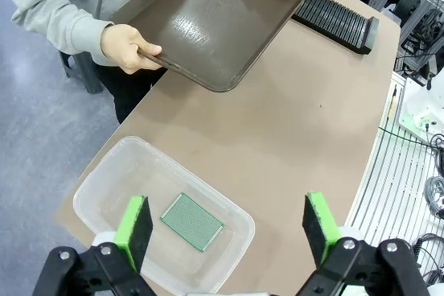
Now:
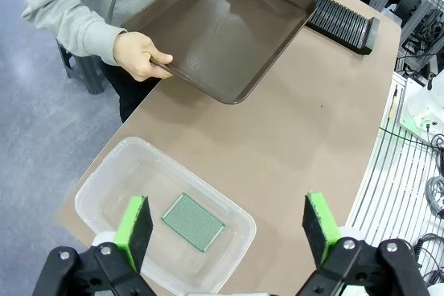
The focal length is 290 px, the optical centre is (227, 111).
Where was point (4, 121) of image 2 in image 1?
[3, 121]
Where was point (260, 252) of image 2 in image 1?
[259, 252]
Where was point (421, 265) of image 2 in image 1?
[420, 265]
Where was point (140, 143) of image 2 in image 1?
[138, 142]
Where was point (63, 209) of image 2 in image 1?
[61, 209]
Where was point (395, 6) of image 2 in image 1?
[394, 5]
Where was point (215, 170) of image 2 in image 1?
[214, 169]
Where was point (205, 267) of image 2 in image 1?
[204, 267]
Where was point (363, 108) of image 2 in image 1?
[363, 108]
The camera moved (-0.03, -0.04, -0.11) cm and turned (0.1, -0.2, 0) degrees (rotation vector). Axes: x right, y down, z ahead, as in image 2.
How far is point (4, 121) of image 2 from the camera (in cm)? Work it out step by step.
Match in image 1: (3, 121)
Lens distortion: too large to triangulate
Depth ≈ 148.2 cm
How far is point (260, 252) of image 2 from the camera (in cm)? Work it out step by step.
Match in image 1: (259, 252)
Lens distortion: too large to triangulate
Depth ≈ 58.5 cm
